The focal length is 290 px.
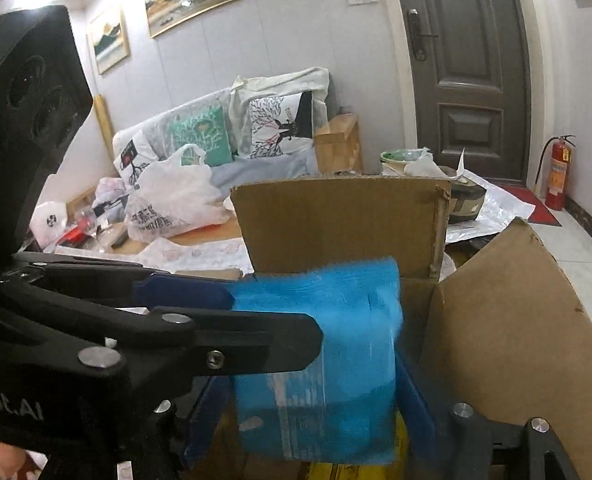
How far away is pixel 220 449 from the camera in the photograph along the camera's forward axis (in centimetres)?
15.1

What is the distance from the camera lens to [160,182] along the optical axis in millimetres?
518

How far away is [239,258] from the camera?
1.521 feet

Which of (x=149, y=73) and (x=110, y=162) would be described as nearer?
(x=149, y=73)

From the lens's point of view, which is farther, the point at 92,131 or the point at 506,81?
the point at 92,131

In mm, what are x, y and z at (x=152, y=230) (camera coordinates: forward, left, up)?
(565, 310, 29)

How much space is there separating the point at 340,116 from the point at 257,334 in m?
1.583

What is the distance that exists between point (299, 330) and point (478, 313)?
0.314 ft

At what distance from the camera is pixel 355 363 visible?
9.2 cm

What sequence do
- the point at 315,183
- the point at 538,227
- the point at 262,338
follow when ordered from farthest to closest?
the point at 538,227
the point at 315,183
the point at 262,338

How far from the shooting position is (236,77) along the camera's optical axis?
5.262ft

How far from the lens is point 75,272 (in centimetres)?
9.2

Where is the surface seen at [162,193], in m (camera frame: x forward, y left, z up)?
(0.517, 0.263, 0.098)

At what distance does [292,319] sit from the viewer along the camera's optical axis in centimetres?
8.3

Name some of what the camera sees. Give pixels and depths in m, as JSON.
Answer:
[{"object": "box", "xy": [519, 334], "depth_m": 0.086}, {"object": "white plastic bag", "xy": [171, 204], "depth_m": 0.530}]

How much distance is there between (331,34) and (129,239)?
5.002 ft

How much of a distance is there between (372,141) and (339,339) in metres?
1.740

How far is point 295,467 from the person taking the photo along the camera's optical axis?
0.544 feet
